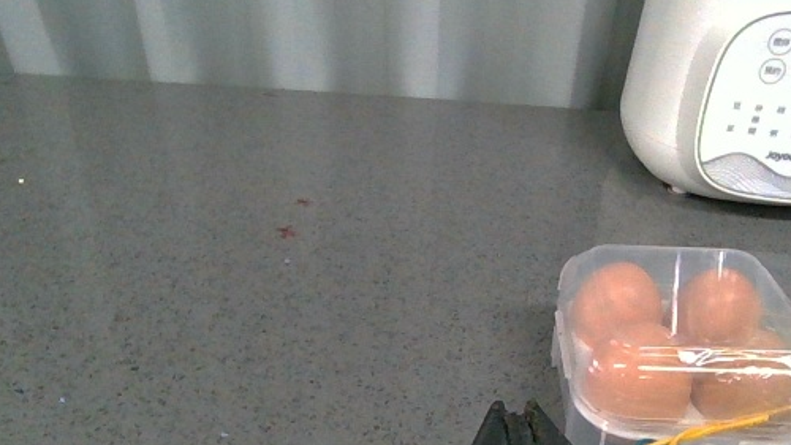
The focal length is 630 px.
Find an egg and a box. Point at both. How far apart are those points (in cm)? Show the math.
Egg: at (636, 377), depth ~ 23.2 cm
Box: at (679, 341), depth ~ 24.1 cm
Gap in the image plane ~ 2.3 cm
Depth gap = 24.1 - 23.2 = 0.9 cm
Total distance = sqrt(gap in the image plane**2 + depth gap**2) = sqrt(2.3**2 + 0.9**2) = 2.5 cm
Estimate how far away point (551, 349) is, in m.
0.315
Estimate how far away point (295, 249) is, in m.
0.406
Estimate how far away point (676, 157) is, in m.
0.480
